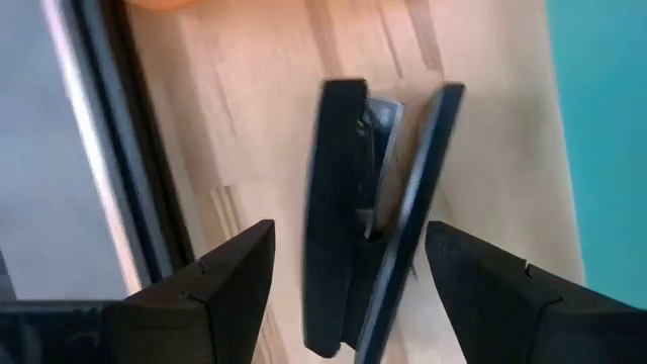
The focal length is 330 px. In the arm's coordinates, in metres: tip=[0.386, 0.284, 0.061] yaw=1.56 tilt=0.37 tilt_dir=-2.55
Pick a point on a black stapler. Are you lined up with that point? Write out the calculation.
Black stapler: pixel (369, 211)
Spot straight below the gripper: (363, 230)
Gap right in the picture ~ 0.003 m
Gap up in the picture ~ 0.008 m
Picture right, in the arm's axes = (cos(yaw), sin(yaw)) = (cos(1.56), sin(1.56)) = (0.011, 1.000)
Picture up, in the arm's axes = (-sin(yaw), cos(yaw)) = (-1.000, 0.011)
Move = gap right * picture right + gap up * picture up = 0.003 * (0.011, 1.000) + 0.008 * (-1.000, 0.011) = (-0.008, 0.003) m
New position = tip + move = (0.386, 0.284) + (-0.008, 0.003) = (0.378, 0.287) m
Length of the move = sqrt((-0.008)**2 + 0.003**2) = 0.009 m
Lined up (within 0.02 m)? 0.009 < 0.02, so yes
